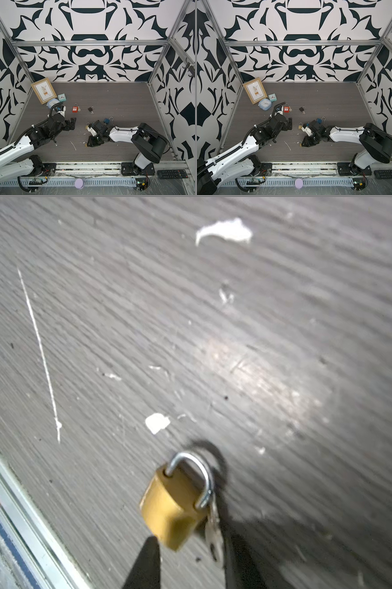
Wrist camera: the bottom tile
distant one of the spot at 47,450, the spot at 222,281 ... the spot at 47,450
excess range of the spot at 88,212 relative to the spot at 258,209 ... 3 centimeters
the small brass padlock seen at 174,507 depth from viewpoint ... 9 centimeters
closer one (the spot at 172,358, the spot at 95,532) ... the spot at 172,358
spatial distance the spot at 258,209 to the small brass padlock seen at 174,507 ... 8 centimeters
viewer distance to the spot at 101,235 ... 10 centimeters
